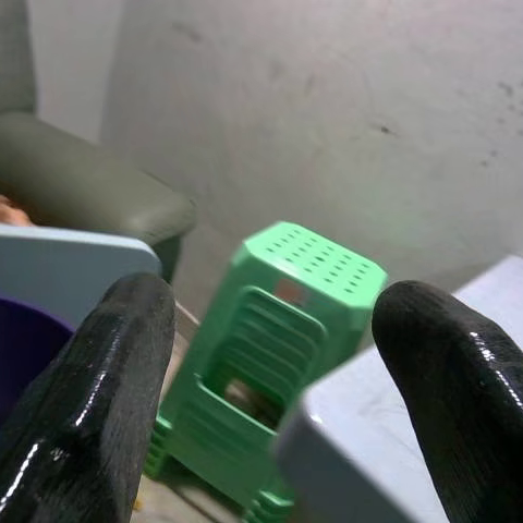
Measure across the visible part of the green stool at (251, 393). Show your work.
Real span ≈ 58.6 cm
Opposite edges: (214, 486), (317, 235)
Span in pixels = sqrt((317 - 214)^2 + (486 - 235)^2) = 271 px
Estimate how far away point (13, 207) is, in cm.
94.5
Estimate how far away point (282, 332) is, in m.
0.818
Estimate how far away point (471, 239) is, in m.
0.902
